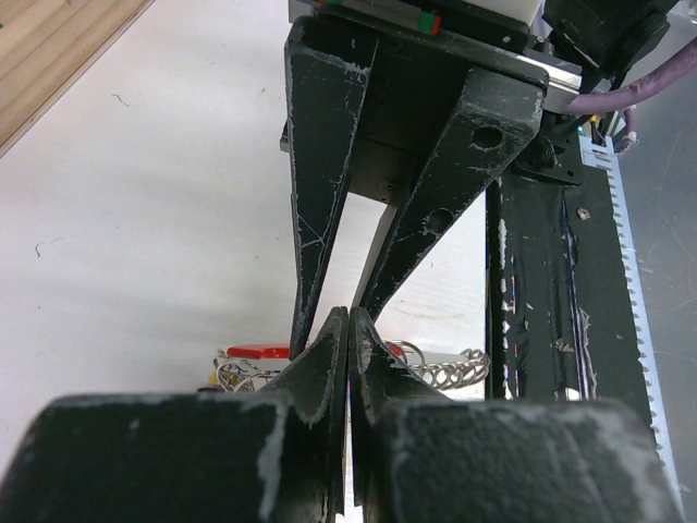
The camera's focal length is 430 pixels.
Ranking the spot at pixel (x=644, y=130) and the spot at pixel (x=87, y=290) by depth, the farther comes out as the spot at pixel (x=644, y=130).
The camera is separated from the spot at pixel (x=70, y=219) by 27.8 cm.
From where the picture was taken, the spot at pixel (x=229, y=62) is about 36.7 cm away.
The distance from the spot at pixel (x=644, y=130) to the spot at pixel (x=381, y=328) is 37.6 cm.
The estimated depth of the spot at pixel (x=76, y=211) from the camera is 28.1 cm.
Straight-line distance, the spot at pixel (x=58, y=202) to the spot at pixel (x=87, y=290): 6.9 cm.
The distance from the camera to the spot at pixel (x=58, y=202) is 28.1 cm.
